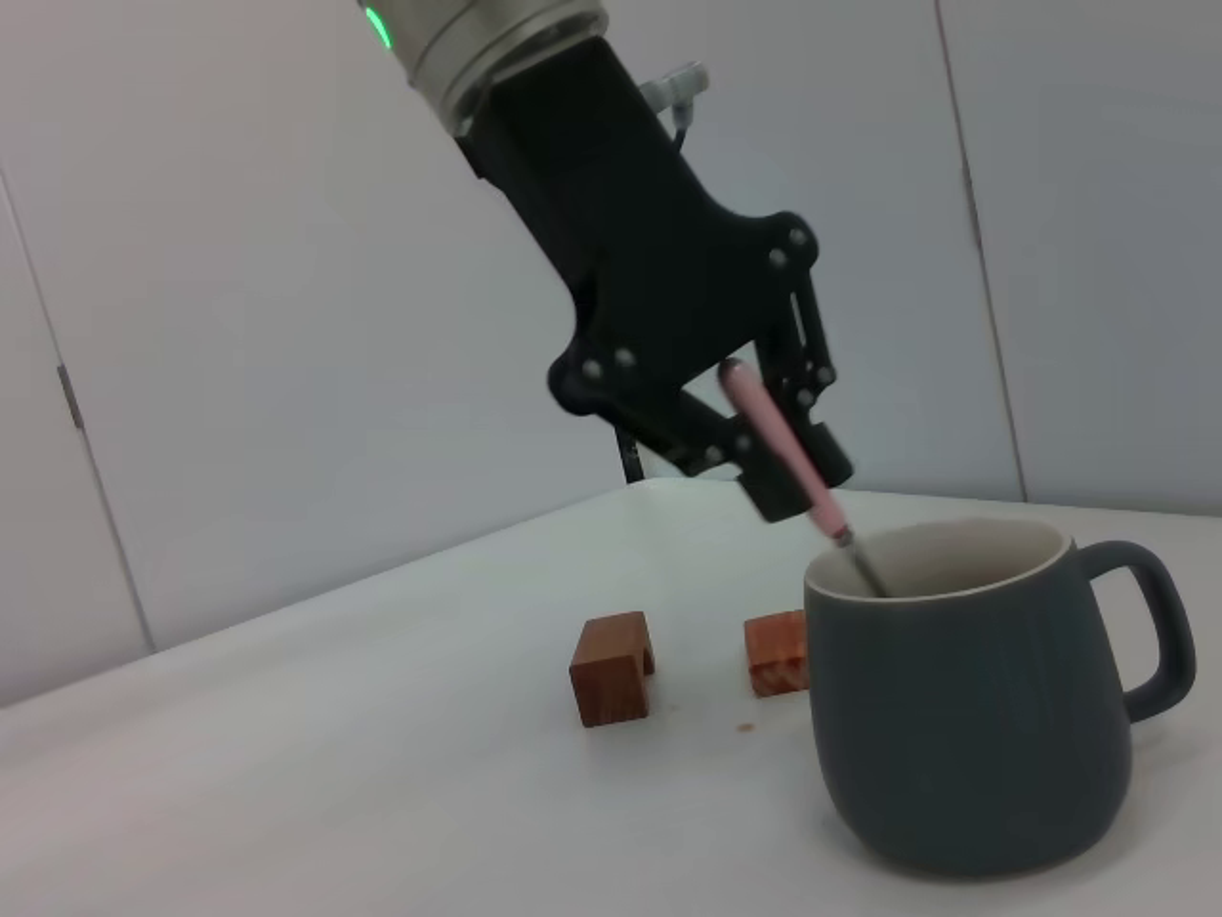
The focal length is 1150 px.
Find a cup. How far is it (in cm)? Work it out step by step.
Pixel: (974, 711)
Endpoints: (995, 521), (1011, 870)
Span in pixels = √((1011 − 995)² + (870 − 521)²) = 349 px
True span ≈ 10.6 cm
Distance = focal length × true span ÷ span in pixels = 1150 × 10.6 ÷ 349 = 34.9 cm
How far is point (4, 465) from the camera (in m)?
0.780
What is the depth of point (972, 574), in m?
0.377
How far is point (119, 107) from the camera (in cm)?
79.7
